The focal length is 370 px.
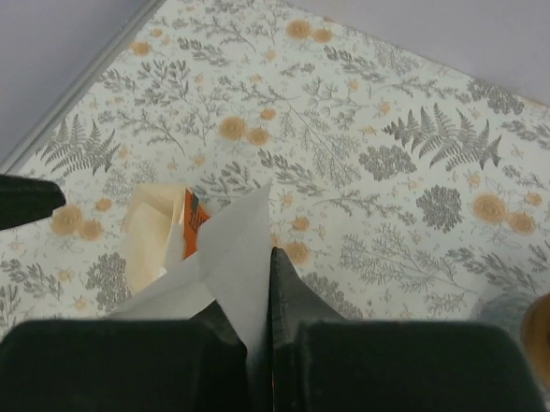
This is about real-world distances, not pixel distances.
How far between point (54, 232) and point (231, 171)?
0.847ft

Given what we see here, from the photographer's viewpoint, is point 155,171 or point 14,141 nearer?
point 155,171

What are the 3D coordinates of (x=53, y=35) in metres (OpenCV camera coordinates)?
(-0.349, -0.269, 0.574)

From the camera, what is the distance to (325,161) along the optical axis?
1.651 feet

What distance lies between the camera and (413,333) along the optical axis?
33mm

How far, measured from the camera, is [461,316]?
42.2 centimetres

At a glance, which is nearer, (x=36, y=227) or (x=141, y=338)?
(x=141, y=338)

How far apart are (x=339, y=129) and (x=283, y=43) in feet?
0.582

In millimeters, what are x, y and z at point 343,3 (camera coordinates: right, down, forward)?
(102, -300, 542)

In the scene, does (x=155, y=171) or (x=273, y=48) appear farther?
(x=273, y=48)

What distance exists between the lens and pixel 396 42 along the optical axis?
554mm

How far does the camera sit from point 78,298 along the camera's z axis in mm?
465

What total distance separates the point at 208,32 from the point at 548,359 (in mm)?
611

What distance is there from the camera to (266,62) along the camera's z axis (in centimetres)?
56.8

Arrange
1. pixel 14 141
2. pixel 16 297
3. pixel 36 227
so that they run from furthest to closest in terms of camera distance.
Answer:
pixel 14 141
pixel 36 227
pixel 16 297

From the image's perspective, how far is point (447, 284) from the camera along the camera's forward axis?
435 mm

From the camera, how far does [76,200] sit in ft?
1.686

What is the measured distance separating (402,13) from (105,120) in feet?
1.504

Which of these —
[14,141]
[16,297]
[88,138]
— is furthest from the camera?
[14,141]

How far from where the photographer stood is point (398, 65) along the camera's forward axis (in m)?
0.547

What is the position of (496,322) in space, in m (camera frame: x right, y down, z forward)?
(0.226, 0.119, 0.369)

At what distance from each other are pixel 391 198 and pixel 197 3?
46.3cm

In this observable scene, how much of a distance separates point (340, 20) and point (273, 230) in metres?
0.354
